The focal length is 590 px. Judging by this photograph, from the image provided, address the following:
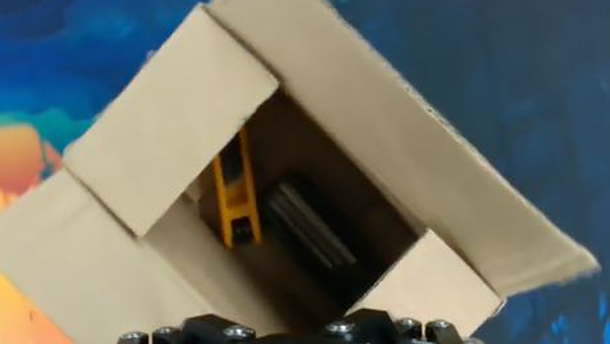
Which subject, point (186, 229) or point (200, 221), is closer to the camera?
point (186, 229)

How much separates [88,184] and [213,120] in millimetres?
68

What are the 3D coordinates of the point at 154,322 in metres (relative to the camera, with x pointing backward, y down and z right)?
(-0.280, 0.071, -0.071)

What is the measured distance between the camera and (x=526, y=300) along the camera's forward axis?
1.462 ft

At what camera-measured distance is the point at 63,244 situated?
0.910 ft

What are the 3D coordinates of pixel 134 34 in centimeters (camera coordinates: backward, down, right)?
(-43.2, -10.0, -12.5)

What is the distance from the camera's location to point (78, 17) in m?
0.431

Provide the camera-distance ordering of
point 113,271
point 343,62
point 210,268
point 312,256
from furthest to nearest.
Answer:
point 312,256
point 210,268
point 113,271
point 343,62

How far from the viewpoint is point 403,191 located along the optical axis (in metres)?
0.285

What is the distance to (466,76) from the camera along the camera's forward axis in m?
0.440

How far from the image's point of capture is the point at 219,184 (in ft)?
1.335

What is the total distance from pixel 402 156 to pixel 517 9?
0.230 m

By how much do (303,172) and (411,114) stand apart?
0.186 m

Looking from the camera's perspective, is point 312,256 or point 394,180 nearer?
point 394,180

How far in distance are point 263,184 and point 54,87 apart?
0.169m

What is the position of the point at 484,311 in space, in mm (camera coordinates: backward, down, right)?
(-297, 69, 89)

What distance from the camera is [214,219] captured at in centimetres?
42.4

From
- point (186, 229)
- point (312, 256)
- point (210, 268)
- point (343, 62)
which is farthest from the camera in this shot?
point (312, 256)

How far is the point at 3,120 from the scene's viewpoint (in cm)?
43.2

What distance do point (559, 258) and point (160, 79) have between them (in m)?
0.201

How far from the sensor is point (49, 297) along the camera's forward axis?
0.265 meters

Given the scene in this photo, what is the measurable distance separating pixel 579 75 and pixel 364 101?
0.253m

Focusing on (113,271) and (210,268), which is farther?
(210,268)
